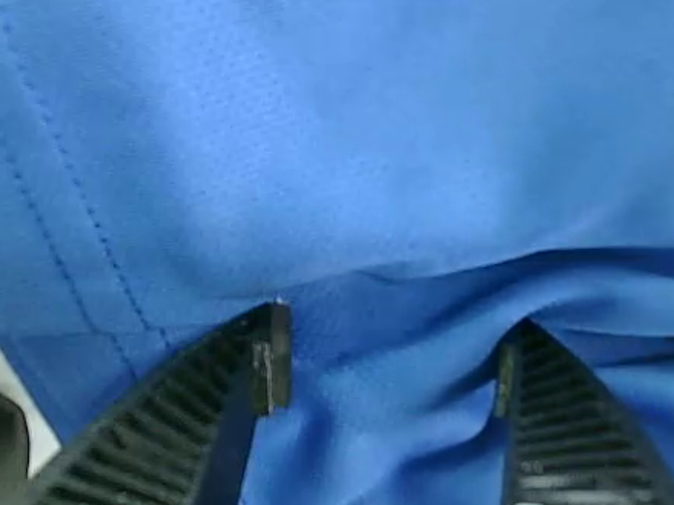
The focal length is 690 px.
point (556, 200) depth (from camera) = 10 centimetres
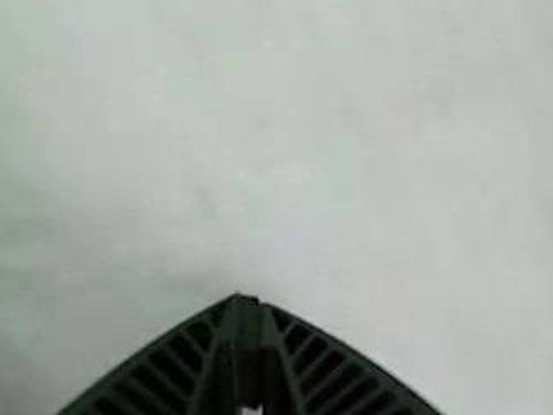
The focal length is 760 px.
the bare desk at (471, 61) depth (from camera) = 14 centimetres
